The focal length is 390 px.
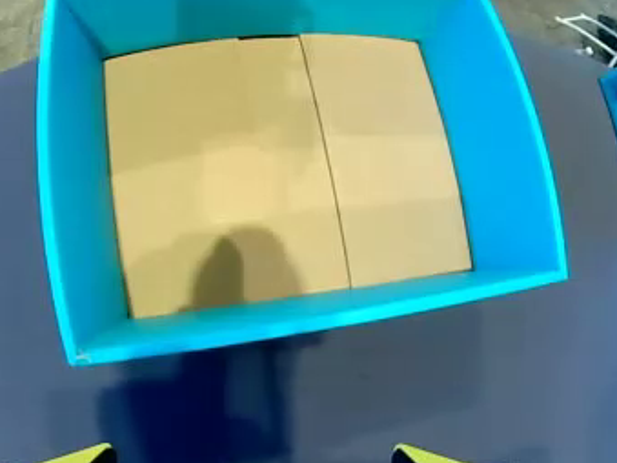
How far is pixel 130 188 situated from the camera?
0.338m

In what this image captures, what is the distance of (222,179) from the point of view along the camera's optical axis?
1.172ft

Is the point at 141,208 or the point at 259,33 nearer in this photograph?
the point at 141,208

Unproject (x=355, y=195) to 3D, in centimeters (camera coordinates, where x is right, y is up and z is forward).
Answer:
(4.7, 3.6, 38.1)

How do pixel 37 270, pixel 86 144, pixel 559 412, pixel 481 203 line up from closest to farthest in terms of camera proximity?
pixel 86 144 < pixel 37 270 < pixel 481 203 < pixel 559 412

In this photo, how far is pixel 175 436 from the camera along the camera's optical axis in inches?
12.62

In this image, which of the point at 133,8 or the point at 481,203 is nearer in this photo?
the point at 133,8

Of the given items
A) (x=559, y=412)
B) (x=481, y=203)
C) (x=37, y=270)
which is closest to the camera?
(x=37, y=270)

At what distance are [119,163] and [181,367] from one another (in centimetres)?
20.7

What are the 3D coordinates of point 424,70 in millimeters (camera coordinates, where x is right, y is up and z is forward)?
(141, 195, 418)

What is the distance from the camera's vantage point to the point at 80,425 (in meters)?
0.301

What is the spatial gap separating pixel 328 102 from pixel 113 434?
0.404 metres

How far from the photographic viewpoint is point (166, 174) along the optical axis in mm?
347

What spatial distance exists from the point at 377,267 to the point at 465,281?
0.328ft

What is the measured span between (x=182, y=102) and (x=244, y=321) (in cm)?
23.6

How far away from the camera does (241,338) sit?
0.691 ft

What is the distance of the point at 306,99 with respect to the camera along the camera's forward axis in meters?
0.384

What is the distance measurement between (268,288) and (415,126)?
0.778 ft

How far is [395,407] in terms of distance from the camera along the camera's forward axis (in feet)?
1.207

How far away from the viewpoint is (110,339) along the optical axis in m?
0.216

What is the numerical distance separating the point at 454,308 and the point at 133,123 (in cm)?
38.2

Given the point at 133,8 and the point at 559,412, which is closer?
the point at 133,8

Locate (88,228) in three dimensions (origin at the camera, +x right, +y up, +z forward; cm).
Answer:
(-16.4, 0.8, 25.7)
